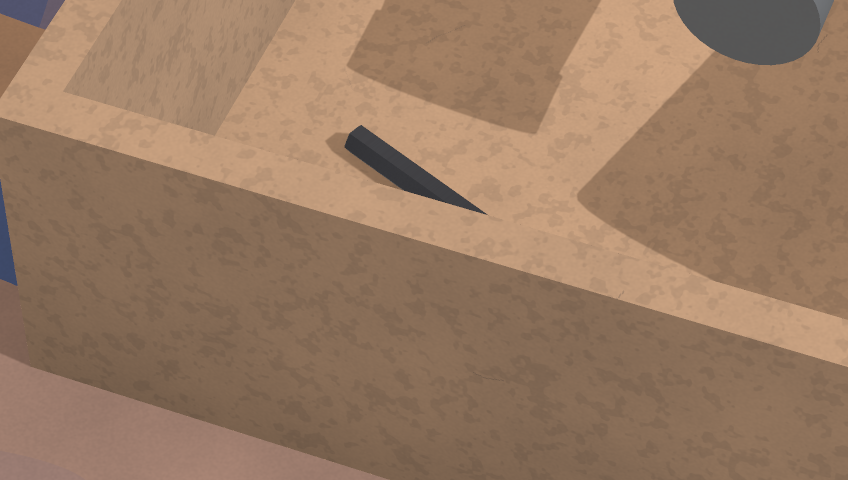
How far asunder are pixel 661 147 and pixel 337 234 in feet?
0.410

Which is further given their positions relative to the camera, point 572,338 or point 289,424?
point 289,424

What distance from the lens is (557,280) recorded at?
569 millimetres

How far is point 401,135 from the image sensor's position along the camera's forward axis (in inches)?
27.16

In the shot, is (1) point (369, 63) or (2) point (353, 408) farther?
(1) point (369, 63)

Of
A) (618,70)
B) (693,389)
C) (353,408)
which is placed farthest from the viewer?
(618,70)

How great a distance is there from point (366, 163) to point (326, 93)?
0.96 inches

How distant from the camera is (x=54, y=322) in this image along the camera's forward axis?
0.638 meters

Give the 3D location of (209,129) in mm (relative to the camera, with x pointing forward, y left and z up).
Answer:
(686, 46, 24)

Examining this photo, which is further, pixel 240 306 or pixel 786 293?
pixel 786 293

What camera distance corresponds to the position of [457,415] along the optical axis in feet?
1.999

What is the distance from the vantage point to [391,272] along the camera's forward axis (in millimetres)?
585

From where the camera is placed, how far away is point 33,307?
2.091 feet

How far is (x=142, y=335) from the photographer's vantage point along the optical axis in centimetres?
63.0

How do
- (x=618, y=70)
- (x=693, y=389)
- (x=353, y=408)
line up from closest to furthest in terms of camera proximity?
(x=693, y=389)
(x=353, y=408)
(x=618, y=70)

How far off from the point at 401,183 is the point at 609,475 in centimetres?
9.9

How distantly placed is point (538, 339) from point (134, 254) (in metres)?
0.082

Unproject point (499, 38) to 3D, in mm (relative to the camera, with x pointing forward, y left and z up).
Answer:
(709, -17, 44)

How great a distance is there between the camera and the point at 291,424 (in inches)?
24.91

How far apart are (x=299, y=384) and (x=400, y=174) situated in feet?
0.232

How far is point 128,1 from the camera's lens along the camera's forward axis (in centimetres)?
61.9

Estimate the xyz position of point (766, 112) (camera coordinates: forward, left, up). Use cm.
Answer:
(69.3, -7.4, 2.7)
